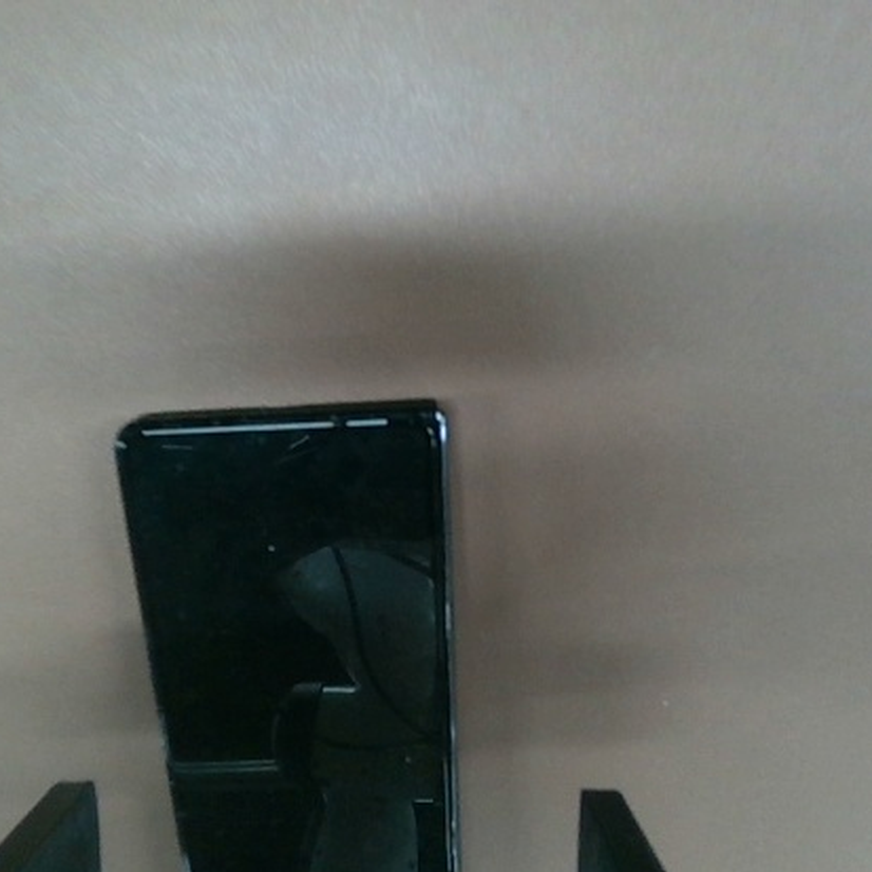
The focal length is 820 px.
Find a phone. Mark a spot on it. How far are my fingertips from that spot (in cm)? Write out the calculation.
Where the fingertips would meet: pixel (346, 807), depth ≈ 16.4 cm
Phone: pixel (283, 526), depth ≈ 18.0 cm
Ahead = object depth − fingertip depth = 18.0 − 16.4 = 1.6 cm
Right of the fingertips ≈ -1.5 cm
Down from the fingertips ≈ -5.6 cm
Distance = √(ahead² + right² + down²) = √(1.6² + (-1.5)² + (-5.6)²) = 6.0 cm
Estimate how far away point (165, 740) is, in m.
0.198
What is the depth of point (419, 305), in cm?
17.4
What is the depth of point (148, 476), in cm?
17.6
